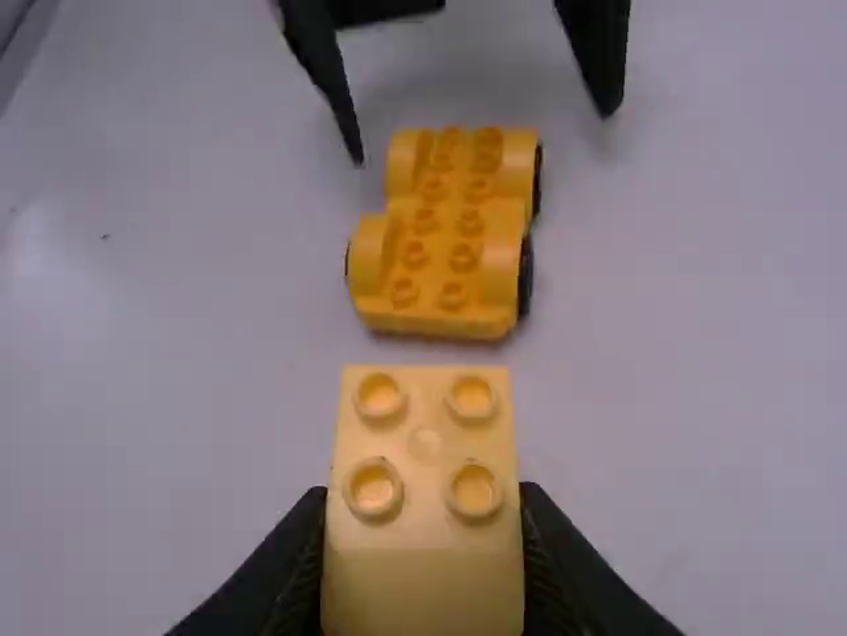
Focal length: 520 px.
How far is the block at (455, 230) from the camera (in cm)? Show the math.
Actual span ≈ 5.6 cm
Edges: (361, 223), (528, 237)
Apparent span = √((528 − 361)² + (237 − 223)²) = 168 px
Distance from the camera = focal length × actual span / apparent span = 520 × 5.6 / 168 = 17.3 cm
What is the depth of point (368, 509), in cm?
8.7
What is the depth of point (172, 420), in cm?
18.1
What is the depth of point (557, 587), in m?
0.06
